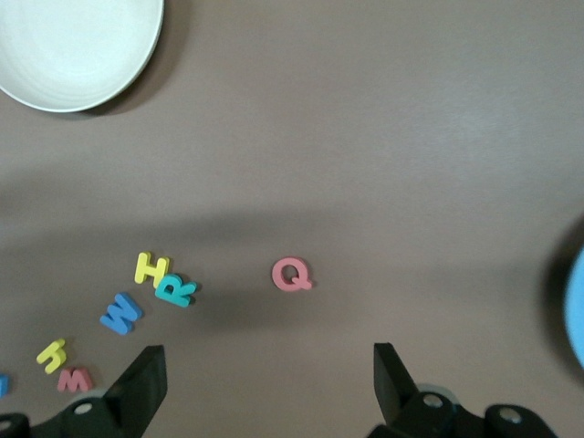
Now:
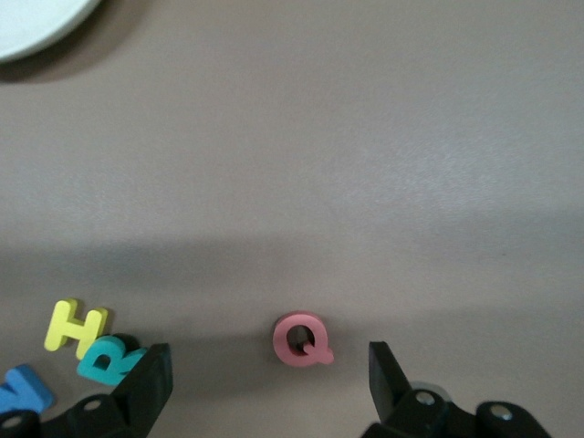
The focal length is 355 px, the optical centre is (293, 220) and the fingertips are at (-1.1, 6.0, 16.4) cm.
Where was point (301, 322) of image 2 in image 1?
[290, 263]
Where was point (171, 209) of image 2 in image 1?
[203, 192]
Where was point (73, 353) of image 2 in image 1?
[151, 284]
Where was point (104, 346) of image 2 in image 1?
[169, 279]
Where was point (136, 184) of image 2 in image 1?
[181, 177]
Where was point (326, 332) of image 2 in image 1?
[306, 269]
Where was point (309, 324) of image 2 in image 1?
[295, 264]
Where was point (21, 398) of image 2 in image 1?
[125, 311]
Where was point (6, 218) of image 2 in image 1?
[104, 203]
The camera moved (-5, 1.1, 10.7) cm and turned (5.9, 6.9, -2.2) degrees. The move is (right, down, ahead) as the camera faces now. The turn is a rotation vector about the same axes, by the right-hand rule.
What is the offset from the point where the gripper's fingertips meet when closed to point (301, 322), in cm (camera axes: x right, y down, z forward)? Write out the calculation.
Match in image 1: (290, 263)
Lens distortion: small
Corrected for the turn = (290, 263) rotated by (-5.9, -6.9, 2.2) degrees = (244, 300)
Disparity in x = 244 − 301 = -57 px
Pixels from centre = 244 − 293 = -49 px
Depth = (focal length × move right − pixels from centre × move ahead) ÷ disparity = (355 × (-5) − (-49) × 10.7) ÷ (-57) = (-1775 − (-524.3)) ÷ (-57) = -1250.7 ÷ (-57) = 21.9 cm
Right of the camera = (x − centre x) × depth ÷ focal length = (301 − 293) × 21.9 ÷ 355 = 0.5 cm
Down from the camera = (y − centre y) × depth ÷ focal length = (322 − 220) × 21.9 ÷ 355 = 6.3 cm
From the fingertips = (right, down, depth) − fingertips = (0.5, 6.3, 21.9) − (-1.1, 6.0, 16.4) = (1.6, 0.3, 5.5) cm
Would closing now pinch that exact spot? no
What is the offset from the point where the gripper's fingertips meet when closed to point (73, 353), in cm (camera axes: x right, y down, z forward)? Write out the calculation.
Match in image 1: (151, 284)
Lens distortion: small
Corrected for the turn = (151, 284) rotated by (-5.9, -6.9, 2.2) degrees = (91, 321)
Disparity in y = 321 − 353 = -32 px
Pixels from centre = 321 − 220 = 101 px
Depth = (focal length × move down − pixels from centre × move ahead) ÷ disparity = (355 × 1.1 − 101 × 10.7) ÷ (-32) = (390.5 − 1080.7) ÷ (-32) = -690.2 ÷ (-32) = 21.6 cm
Right of the camera ≈ -13.7 cm
Down from the camera ≈ 8.2 cm
From the fingertips = (right, down, depth) − fingertips = (-13.7, 8.2, 21.6) − (-1.1, 6.0, 16.4) = (-12.6, 2.2, 5.2) cm
Would closing now pinch that exact spot? no
